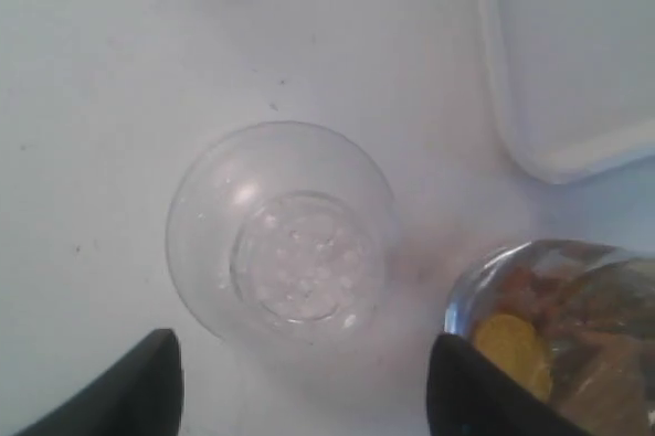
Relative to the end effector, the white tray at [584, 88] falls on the right.
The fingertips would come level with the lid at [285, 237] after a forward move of four inches.
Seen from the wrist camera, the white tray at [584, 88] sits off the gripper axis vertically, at two inches up.
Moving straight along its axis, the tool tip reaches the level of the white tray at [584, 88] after five inches.
